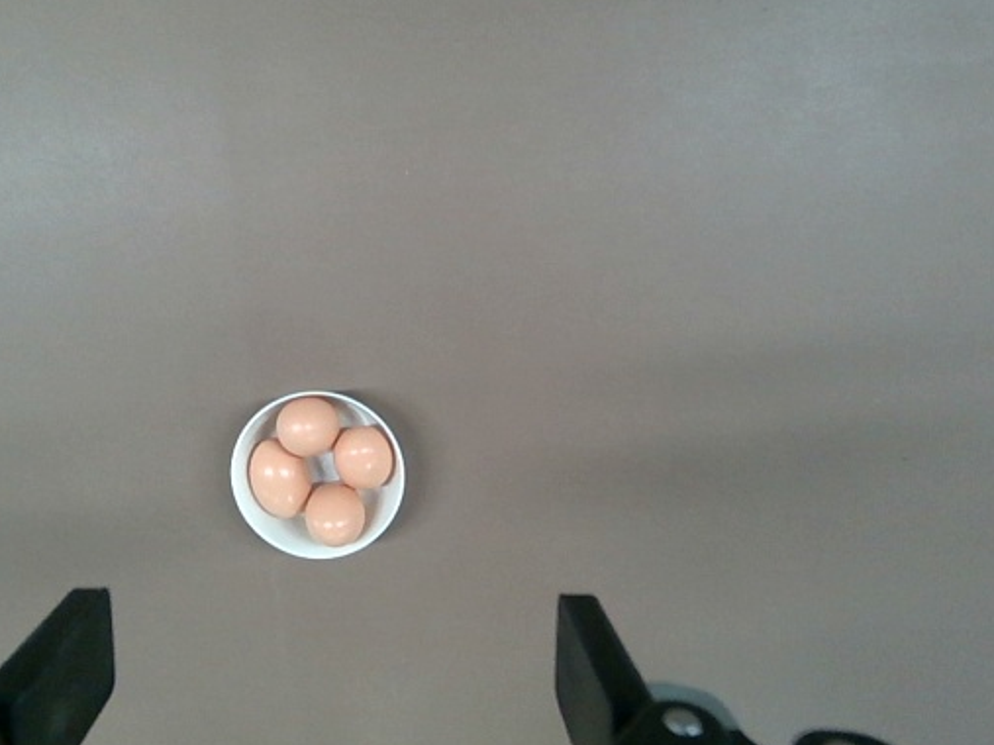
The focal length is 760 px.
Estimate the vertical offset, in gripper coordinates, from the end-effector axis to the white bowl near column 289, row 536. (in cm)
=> 12.4 down
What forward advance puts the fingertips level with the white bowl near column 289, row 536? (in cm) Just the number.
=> 35.7
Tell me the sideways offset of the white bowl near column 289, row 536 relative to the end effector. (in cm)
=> 5.7 to the left
